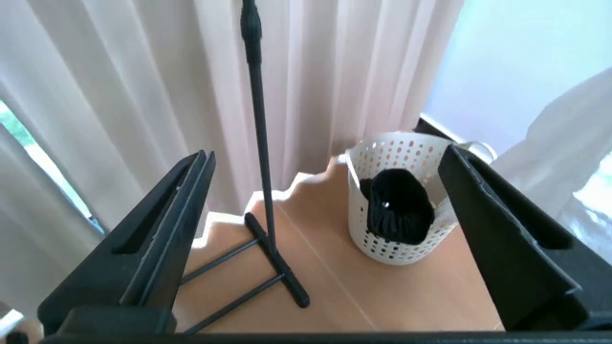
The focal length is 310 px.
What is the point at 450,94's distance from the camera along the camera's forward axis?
1366 mm

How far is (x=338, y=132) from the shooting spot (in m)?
1.294

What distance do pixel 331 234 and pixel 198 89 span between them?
2.320 feet

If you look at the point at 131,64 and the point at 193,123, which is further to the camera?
the point at 193,123

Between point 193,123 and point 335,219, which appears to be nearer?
point 193,123

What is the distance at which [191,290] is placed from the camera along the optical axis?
1033mm

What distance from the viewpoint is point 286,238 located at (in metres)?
1.176

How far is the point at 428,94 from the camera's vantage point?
57.14 inches

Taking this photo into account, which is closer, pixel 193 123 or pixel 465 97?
pixel 193 123

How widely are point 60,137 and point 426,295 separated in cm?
110.7

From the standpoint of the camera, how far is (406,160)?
117.4 centimetres

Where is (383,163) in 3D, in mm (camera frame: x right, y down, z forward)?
(303, -29, 1191)

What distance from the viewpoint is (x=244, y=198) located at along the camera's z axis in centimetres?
118.4

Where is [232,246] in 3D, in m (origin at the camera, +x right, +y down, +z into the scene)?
(-0.261, 0.275, 1.150)

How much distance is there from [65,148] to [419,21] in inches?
44.49

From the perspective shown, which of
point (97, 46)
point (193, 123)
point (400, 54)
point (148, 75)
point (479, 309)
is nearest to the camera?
point (97, 46)

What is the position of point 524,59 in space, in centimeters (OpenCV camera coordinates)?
(76.4, -38.7, 108.0)

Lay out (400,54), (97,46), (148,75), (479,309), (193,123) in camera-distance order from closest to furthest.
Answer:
(97,46), (148,75), (193,123), (479,309), (400,54)

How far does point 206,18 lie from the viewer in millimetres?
669

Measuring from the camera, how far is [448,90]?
136.9cm

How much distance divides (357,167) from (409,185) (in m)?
0.246

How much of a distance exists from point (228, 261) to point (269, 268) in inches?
5.91

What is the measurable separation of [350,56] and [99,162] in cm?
79.1
